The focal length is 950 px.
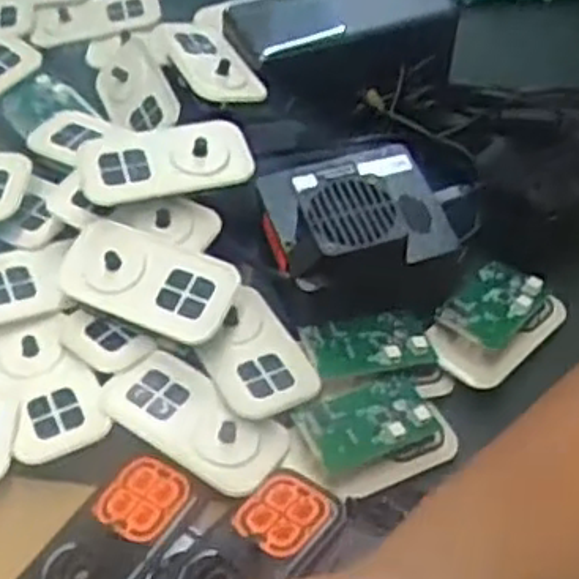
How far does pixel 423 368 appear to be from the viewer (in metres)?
0.415

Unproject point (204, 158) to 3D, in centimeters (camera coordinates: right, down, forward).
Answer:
(-3.9, -6.0, 43.2)

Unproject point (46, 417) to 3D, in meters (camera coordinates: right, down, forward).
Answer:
(-0.097, 0.051, 0.389)

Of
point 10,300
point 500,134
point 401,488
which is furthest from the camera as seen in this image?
point 500,134

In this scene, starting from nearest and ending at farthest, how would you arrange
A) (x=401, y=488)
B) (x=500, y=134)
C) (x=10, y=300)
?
1. (x=401, y=488)
2. (x=10, y=300)
3. (x=500, y=134)

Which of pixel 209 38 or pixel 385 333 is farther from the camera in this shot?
pixel 209 38

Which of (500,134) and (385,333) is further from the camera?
(500,134)

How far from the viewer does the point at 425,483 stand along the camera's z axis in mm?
389

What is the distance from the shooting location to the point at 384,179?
0.435 metres

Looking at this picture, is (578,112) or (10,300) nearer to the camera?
(10,300)

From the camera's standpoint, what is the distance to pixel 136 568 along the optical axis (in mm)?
356

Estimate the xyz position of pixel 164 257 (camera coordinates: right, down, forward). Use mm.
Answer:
(-54, -14, 413)

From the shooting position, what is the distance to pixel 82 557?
1.179 ft

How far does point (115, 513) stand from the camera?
14.58 inches

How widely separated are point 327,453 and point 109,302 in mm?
112

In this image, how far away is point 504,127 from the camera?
19.95 inches

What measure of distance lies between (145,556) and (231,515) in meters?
0.034

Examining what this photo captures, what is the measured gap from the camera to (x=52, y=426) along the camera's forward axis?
38.6 cm

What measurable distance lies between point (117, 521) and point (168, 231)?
127mm

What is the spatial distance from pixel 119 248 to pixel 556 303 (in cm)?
20.5

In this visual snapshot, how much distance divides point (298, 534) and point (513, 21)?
1.250 feet

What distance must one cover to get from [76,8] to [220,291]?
246 millimetres

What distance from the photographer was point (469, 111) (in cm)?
50.7
